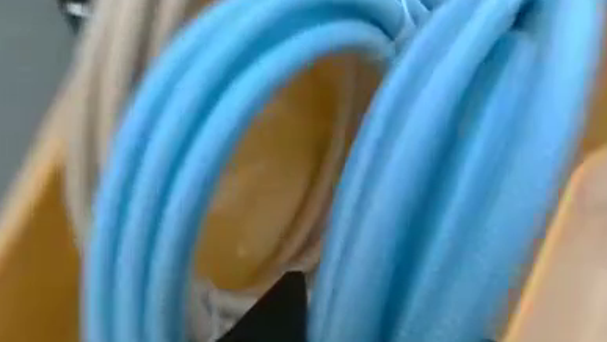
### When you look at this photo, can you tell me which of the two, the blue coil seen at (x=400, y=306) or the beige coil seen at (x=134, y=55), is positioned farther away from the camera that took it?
beige coil

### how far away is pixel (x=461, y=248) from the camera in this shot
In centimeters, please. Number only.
6.7

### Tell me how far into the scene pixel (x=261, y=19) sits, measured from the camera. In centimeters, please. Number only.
9.7

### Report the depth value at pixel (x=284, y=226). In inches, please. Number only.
6.4

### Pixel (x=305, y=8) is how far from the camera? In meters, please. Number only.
0.103

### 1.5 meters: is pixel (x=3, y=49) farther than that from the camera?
no

